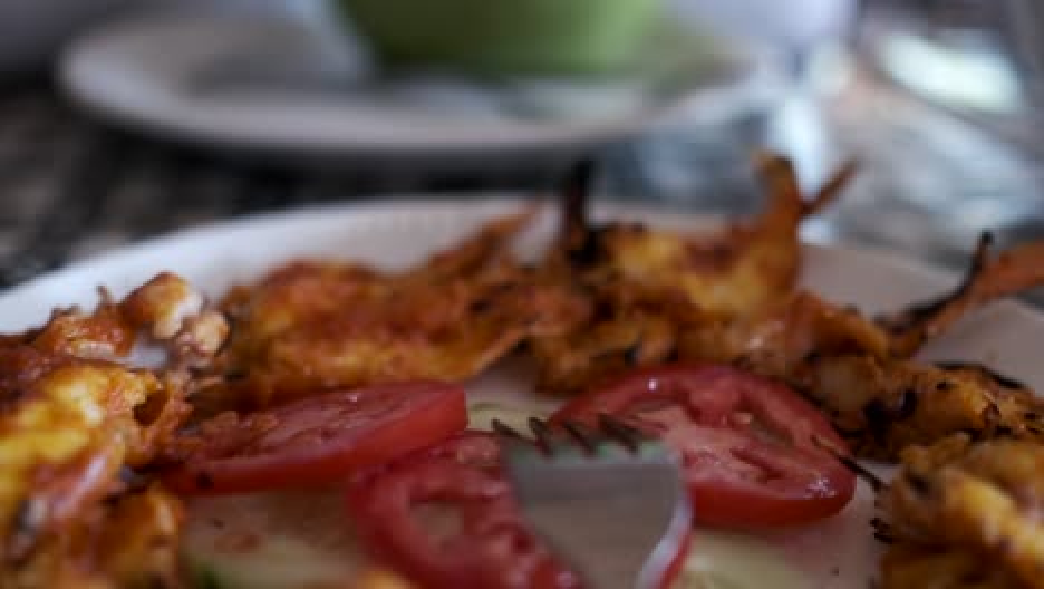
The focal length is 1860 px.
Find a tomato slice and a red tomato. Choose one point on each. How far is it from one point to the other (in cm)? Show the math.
Tomato slice: pixel (732, 442), depth ≈ 32.7 cm
Red tomato: pixel (317, 438), depth ≈ 31.5 cm
Gap in the image plane ≈ 7.2 cm
Depth gap = 32.7 - 31.5 = 1.2 cm
Distance = √(gap in the image plane² + depth gap²) = √(7.2² + 1.2²) = 7.3 cm
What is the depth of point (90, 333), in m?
0.331
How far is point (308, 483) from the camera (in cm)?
31.0
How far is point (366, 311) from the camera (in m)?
0.379
